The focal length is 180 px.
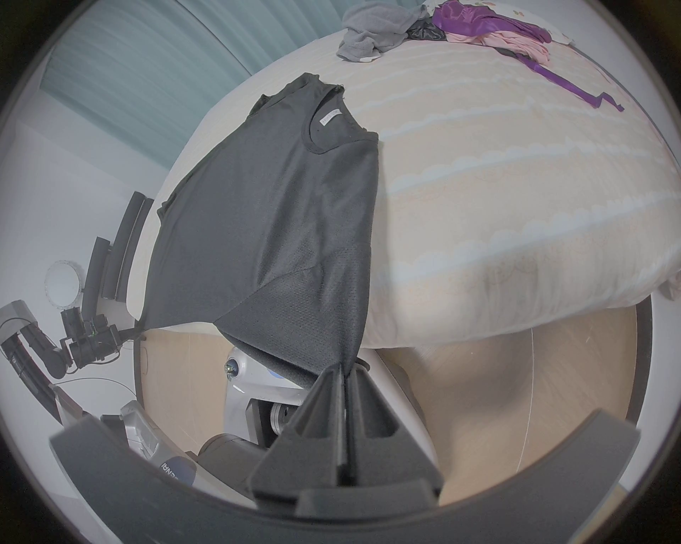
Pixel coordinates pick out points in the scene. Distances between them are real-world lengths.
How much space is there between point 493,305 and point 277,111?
42.2cm

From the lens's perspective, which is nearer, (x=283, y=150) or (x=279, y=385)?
(x=283, y=150)

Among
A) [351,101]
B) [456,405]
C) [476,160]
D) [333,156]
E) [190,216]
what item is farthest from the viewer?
[456,405]

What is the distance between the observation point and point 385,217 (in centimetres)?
14.2

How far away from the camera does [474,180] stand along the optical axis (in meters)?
0.12

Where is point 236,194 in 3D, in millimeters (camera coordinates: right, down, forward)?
(-154, -114, 239)

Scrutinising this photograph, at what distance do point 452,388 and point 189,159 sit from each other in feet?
3.84

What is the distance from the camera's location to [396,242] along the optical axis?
0.14 metres

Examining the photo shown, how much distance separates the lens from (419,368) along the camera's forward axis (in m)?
0.44

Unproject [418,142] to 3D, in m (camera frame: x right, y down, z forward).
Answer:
(0.077, -0.126, 0.150)

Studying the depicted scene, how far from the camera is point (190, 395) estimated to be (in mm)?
795

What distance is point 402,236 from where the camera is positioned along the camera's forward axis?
134mm

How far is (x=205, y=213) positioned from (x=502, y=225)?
0.39 meters

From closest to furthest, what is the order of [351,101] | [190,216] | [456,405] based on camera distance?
[351,101], [190,216], [456,405]

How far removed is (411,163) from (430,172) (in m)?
0.02

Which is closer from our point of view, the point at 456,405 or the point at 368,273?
the point at 368,273

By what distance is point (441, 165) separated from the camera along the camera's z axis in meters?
0.14

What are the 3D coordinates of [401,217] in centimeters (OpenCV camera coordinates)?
(4.8, -4.2, 13.8)

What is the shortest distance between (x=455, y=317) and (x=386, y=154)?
15.9cm

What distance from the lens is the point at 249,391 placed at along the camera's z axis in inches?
13.55

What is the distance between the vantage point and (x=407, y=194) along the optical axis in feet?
0.46

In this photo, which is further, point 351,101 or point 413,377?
point 413,377

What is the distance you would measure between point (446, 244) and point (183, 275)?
14.32 inches
